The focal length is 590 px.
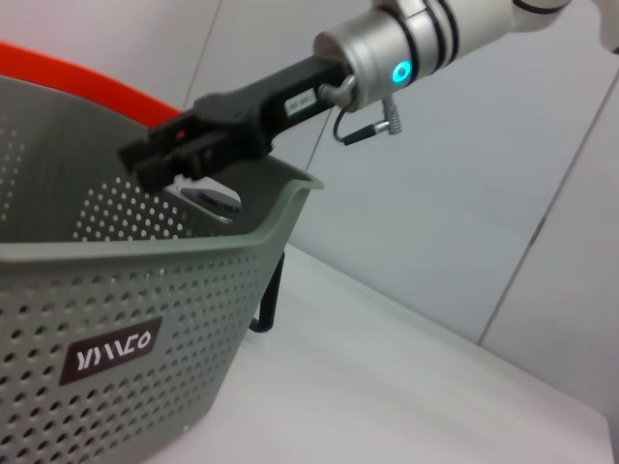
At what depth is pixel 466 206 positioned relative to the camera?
2.923ft

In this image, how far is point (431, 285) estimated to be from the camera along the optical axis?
922 mm

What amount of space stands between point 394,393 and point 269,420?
18.4cm

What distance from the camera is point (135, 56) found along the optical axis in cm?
95.1

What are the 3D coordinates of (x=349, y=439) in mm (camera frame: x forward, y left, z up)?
(485, -38, -167)

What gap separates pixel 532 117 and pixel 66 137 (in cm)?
63.2

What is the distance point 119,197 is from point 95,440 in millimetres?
247

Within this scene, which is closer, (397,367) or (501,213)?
(397,367)

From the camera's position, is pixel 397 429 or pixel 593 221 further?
pixel 593 221

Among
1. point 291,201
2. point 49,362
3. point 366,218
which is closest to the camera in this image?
point 49,362

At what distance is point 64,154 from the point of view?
19.46 inches

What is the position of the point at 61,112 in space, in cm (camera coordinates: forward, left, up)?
(48.6, 19.8, 10.1)

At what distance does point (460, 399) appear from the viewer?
661mm

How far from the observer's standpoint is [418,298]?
93.3cm

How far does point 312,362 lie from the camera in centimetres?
59.8

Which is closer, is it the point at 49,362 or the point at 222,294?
the point at 49,362

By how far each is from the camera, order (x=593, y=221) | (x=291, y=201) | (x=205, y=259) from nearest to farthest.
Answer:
(x=205, y=259) < (x=291, y=201) < (x=593, y=221)

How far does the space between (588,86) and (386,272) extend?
1.286 ft

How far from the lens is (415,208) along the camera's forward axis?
3.044 feet

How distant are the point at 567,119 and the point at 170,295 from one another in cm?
70.7

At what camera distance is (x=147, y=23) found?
94.9 centimetres

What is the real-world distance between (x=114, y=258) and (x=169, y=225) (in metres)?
0.246

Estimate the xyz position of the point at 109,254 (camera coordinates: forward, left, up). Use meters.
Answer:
(0.233, 0.076, -0.007)
